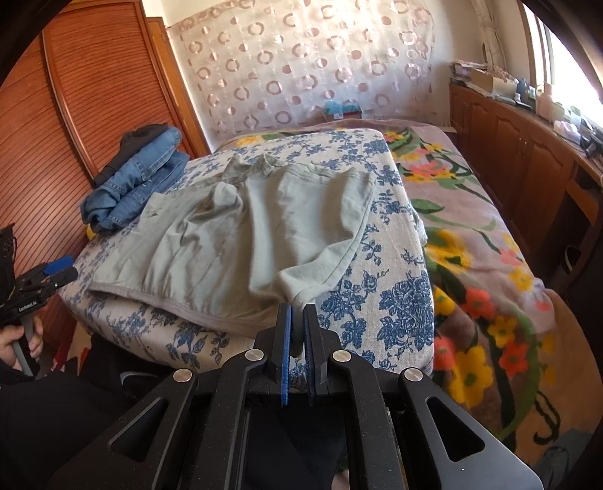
### Would you say point x=237, y=121 is behind point x=270, y=57, depth-wise, from the camera's view? (Y/N)
Y

### Do you see a flowered blanket anywhere? (Y/N)
Y

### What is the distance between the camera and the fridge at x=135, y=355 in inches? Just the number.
fridge not visible

